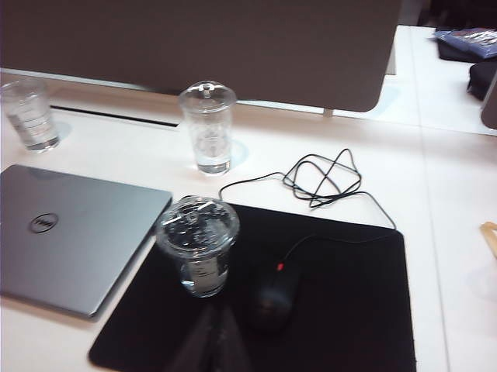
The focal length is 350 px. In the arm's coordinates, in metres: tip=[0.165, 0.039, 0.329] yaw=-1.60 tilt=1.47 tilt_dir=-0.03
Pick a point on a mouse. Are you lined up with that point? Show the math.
Mouse: pixel (275, 294)
Where the gripper would land if it went straight down: below the image
Gap right in the image ≈ 0.033 m
Gap up in the image ≈ 0.210 m
Image right, in the arm's axes = (cos(yaw), sin(yaw)) = (cos(-1.60), sin(-1.60)) = (-0.029, -1.000)
Image up, in the arm's axes = (-sin(yaw), cos(yaw)) = (1.000, -0.029)
Move = gap right × image right + gap up × image up = 0.033 × (-0.029, -1.000) + 0.210 × (1.000, -0.029) = (0.209, -0.039) m
New position = tip + move = (0.165, 0.039) + (0.209, -0.039) = (0.374, 0.000) m
Distance to move = √(0.209² + (-0.039)²) = 0.213 m
Lined up (within 0.02 m)? 0.213 ≥ 0.02, so no
